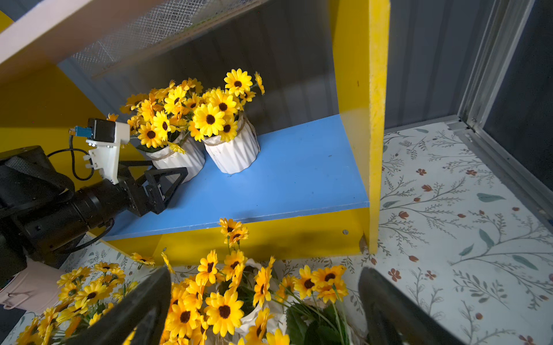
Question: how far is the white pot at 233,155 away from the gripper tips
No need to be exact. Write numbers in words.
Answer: twenty-six centimetres

